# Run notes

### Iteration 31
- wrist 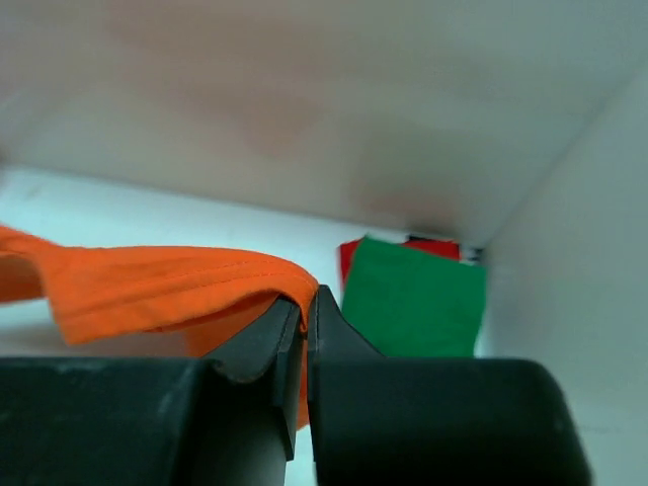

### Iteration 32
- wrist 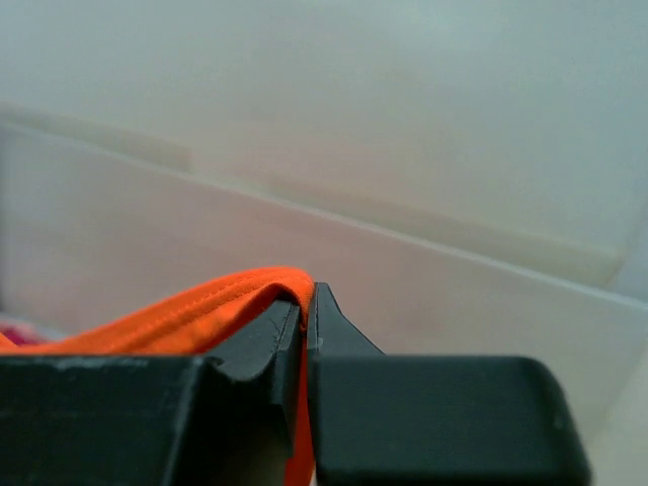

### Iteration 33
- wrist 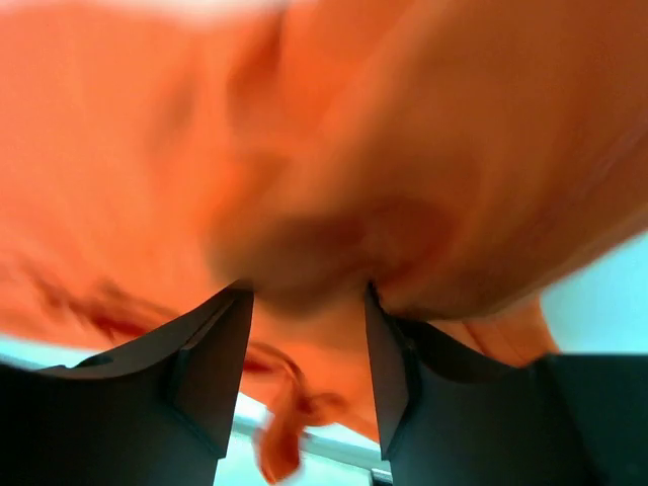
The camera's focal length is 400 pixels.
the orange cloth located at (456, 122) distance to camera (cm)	9.4
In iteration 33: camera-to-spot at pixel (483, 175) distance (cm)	10.2
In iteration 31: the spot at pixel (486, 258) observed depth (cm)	79.8
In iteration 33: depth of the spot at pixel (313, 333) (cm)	17.2
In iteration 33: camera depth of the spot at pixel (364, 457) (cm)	28.7
